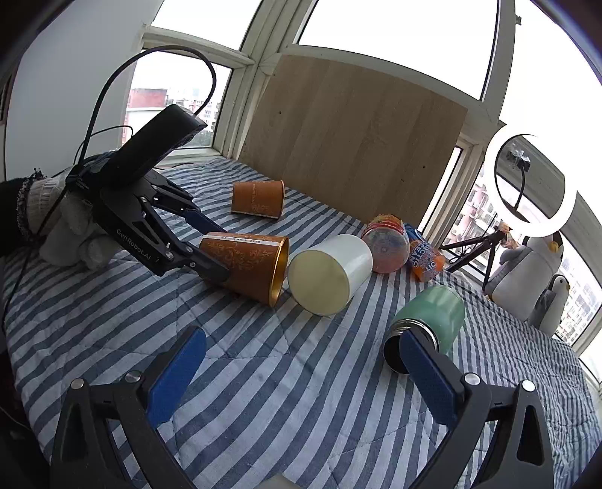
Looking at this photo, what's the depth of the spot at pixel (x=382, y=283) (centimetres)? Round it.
~34 centimetres.

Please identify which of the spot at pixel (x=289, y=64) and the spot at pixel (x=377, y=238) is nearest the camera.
The spot at pixel (x=377, y=238).

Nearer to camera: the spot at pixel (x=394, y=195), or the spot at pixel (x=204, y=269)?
The spot at pixel (x=204, y=269).

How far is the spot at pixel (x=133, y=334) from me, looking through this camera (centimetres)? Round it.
~15 centimetres.

